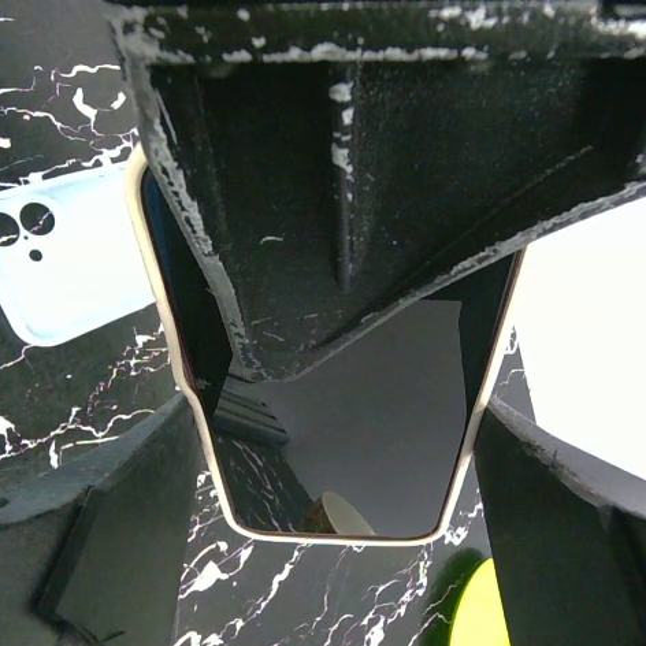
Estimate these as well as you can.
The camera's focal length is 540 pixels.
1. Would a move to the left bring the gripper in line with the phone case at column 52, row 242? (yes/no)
yes
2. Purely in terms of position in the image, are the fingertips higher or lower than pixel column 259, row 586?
higher
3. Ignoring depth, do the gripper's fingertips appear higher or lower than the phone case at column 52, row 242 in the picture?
lower
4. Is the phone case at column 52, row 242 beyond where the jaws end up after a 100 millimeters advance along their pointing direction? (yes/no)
yes
